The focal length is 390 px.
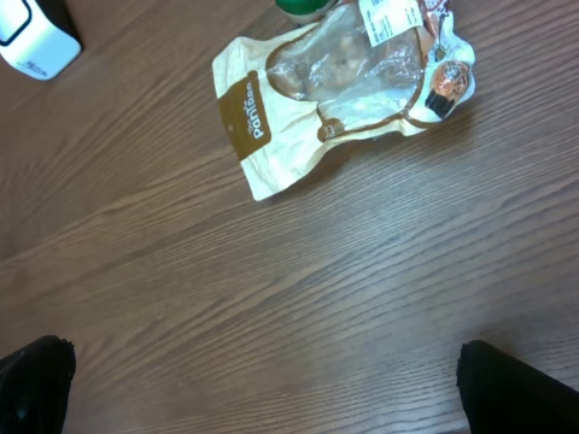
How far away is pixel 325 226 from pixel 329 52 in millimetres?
166

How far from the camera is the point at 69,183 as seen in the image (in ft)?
1.76

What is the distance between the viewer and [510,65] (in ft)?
1.14

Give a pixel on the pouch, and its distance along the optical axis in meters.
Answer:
(337, 98), 0.323 meters

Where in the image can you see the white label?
(384,18)

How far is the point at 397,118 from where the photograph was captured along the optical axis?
12.29 inches

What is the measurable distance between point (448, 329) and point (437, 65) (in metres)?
0.23

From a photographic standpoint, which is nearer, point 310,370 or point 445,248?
point 445,248

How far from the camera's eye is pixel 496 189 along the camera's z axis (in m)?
0.35

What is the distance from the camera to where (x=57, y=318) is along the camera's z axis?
54.0cm

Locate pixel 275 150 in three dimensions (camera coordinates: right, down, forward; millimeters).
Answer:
(-13, -60, 352)

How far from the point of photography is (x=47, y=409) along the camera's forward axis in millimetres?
84

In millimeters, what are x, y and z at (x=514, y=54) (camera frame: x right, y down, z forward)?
(196, -142, 347)

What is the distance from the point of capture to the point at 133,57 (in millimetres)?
501

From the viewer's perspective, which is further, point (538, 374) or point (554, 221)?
point (554, 221)

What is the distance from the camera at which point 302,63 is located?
1.132 feet

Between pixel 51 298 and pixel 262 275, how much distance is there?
13.31 inches

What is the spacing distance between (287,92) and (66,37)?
1.195 ft

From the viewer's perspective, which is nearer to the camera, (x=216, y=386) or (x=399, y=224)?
(x=399, y=224)

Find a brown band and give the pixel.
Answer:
[244, 115]

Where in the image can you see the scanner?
(21, 34)
